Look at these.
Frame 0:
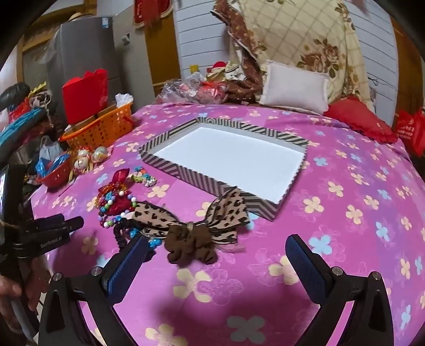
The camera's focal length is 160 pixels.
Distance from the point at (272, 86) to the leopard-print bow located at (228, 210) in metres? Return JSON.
{"estimate_m": 0.931}

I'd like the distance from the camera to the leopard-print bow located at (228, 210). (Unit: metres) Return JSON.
{"estimate_m": 0.200}

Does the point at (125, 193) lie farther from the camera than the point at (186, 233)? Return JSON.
{"estimate": true}

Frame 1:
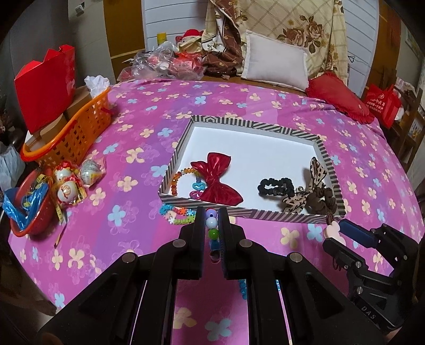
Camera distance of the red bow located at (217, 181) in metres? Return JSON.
{"estimate_m": 0.280}

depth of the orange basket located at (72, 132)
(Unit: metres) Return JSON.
{"estimate_m": 0.281}

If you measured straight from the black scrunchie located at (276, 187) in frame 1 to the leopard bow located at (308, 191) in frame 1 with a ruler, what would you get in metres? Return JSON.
{"estimate_m": 0.071}

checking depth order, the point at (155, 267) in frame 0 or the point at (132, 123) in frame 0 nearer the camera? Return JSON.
{"estimate": "point at (155, 267) in frame 0"}

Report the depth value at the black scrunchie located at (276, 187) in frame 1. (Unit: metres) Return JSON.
{"estimate_m": 0.254}

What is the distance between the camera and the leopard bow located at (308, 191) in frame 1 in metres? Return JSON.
{"estimate_m": 0.259}

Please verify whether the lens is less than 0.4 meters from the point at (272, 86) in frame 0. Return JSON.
{"estimate": false}

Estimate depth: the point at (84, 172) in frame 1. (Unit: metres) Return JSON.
{"estimate_m": 0.267}

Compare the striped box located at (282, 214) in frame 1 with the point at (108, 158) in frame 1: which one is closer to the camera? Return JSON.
{"estimate": "striped box located at (282, 214) in frame 1"}

